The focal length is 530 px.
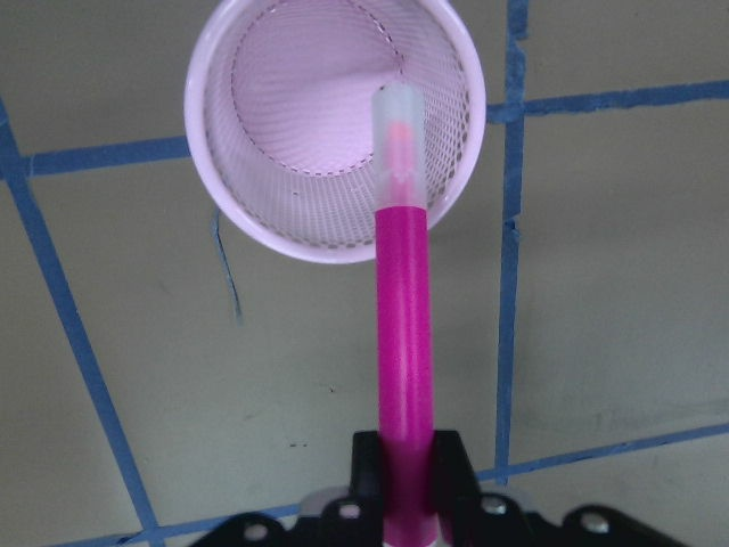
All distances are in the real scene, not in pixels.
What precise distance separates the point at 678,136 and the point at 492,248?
11.4 cm

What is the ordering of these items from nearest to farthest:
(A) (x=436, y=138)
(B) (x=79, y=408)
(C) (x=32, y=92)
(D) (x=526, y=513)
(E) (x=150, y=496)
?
(D) (x=526, y=513) → (A) (x=436, y=138) → (C) (x=32, y=92) → (B) (x=79, y=408) → (E) (x=150, y=496)

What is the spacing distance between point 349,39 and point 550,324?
202 mm

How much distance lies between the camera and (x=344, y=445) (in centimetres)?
34.2

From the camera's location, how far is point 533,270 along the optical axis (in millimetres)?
305

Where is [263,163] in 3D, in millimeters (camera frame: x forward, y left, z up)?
(231, 45, 48)

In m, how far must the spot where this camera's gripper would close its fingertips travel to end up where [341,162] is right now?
0.14

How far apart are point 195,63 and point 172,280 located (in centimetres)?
15.5

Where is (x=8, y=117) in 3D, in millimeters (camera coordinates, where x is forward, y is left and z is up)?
(233, 159, 69)

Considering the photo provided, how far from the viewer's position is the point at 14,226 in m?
0.25

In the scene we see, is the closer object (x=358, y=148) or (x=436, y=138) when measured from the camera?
(x=436, y=138)

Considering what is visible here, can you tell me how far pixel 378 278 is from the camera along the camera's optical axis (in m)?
0.16

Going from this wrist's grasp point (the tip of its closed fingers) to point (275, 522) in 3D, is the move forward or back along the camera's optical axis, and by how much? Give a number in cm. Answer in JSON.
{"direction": "back", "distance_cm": 5.1}

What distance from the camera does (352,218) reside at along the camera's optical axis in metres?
0.20

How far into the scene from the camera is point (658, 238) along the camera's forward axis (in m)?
0.31

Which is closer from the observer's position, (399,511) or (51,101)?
(399,511)

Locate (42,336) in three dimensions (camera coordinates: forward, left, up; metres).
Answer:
(0.280, 0.172, -0.034)

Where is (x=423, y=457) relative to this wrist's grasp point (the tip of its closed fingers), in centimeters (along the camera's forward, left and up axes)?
(-1.1, -0.4, 0.6)

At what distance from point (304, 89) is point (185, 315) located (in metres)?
0.14

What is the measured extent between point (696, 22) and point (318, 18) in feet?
0.61

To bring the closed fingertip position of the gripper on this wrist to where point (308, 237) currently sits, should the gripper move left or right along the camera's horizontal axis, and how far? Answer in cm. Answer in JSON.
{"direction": "left", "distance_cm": 3.2}

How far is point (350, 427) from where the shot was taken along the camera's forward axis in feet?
1.10

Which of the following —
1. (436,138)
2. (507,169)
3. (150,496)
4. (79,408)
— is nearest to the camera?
(436,138)

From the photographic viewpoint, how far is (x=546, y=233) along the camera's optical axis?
0.30 meters

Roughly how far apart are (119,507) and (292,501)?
110 millimetres

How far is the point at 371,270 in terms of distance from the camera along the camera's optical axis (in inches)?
11.46
